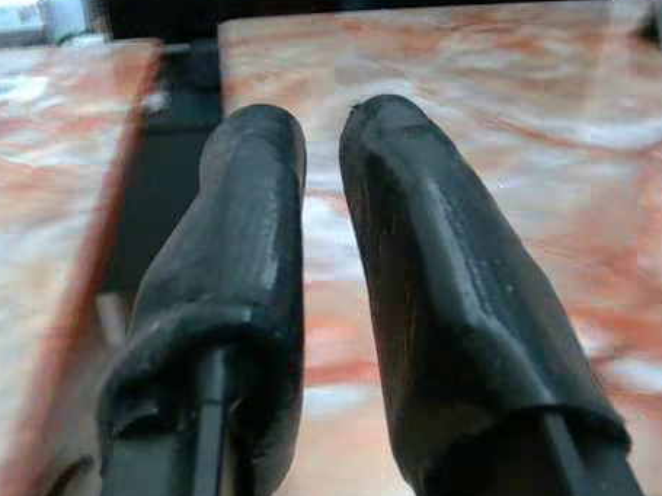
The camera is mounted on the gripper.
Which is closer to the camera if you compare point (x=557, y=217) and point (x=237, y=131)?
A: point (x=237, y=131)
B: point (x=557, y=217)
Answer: A
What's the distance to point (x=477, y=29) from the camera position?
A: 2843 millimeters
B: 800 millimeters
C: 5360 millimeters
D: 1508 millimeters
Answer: B
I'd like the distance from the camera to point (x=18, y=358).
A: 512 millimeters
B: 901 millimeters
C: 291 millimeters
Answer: C
